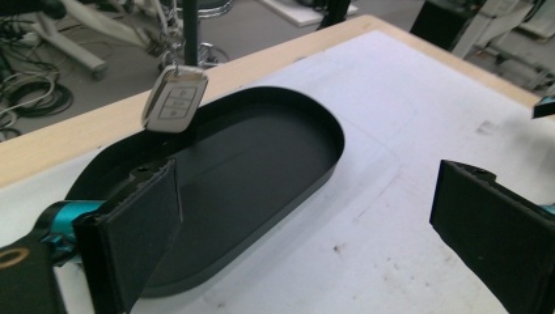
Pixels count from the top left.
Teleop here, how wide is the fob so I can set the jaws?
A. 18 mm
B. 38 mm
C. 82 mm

B

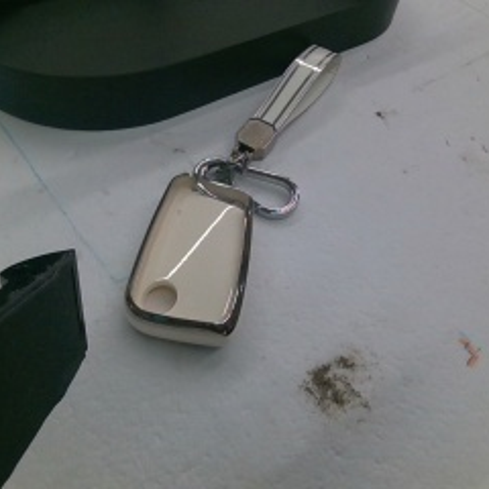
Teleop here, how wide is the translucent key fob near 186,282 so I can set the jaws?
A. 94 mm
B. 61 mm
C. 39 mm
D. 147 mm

C

